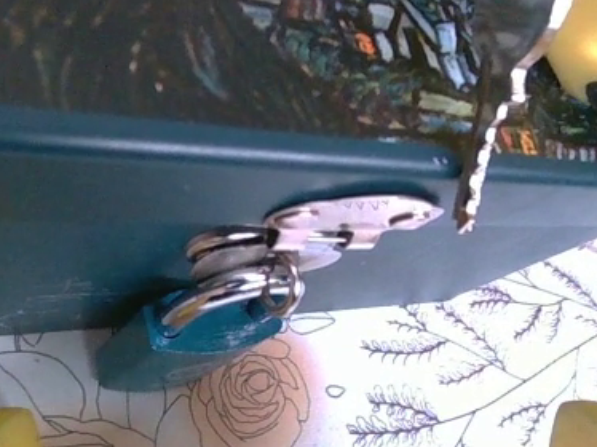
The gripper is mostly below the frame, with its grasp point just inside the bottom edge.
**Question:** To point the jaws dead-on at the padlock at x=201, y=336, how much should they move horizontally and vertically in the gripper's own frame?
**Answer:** In the wrist camera view, aligning the jaws with the padlock at x=201, y=336 takes a move of 1.4 cm left and 1.4 cm up.

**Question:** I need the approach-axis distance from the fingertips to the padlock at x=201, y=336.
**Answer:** The approach-axis offset between the TCP and the padlock at x=201, y=336 is 0.6 cm.

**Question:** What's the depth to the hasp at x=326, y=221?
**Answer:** In this image, the depth of the hasp at x=326, y=221 is roughly 7.2 cm.

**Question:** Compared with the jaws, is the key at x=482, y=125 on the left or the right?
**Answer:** Relative to my fingers, the key at x=482, y=125 is on my right.

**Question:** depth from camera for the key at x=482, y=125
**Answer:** The camera is separated from the key at x=482, y=125 by 6.6 cm.

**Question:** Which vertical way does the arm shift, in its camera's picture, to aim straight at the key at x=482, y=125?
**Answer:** In the gripper's camera frame, the direction toward the key at x=482, y=125 is up.

